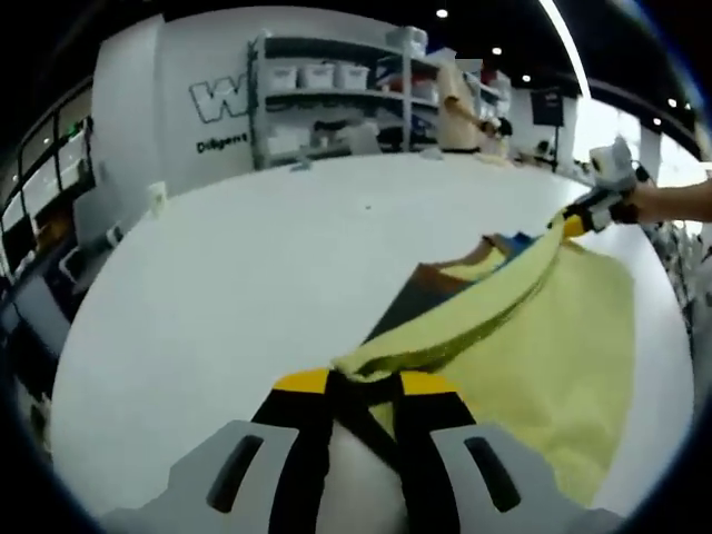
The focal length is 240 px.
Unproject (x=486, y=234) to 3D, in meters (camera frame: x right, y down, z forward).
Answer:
(0.172, -0.044, 0.290)

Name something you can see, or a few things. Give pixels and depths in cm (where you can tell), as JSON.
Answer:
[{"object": "white tabletop", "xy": [267, 256], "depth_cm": 24.6}, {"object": "strip light", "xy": [569, 45]}, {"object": "white table", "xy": [245, 267], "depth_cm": 22.7}]

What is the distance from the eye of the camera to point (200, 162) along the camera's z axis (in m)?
1.767

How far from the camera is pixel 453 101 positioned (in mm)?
1125

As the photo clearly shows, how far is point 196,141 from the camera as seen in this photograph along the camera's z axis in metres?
1.637

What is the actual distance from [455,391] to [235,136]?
257.2 cm

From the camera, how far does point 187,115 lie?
144.3cm

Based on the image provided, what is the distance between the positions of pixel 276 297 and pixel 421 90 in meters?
3.325

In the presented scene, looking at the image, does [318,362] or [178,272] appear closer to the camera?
[318,362]

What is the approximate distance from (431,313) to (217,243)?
28.3 cm

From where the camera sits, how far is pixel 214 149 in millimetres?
1790

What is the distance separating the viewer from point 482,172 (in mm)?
720

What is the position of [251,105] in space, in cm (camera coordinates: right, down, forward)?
(-108.1, -159.7, 176.3)

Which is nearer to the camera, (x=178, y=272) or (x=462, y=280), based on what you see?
(x=462, y=280)

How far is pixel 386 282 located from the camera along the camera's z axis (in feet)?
0.676

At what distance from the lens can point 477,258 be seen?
227 mm

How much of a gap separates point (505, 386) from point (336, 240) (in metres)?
0.225

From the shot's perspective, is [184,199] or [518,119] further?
[518,119]
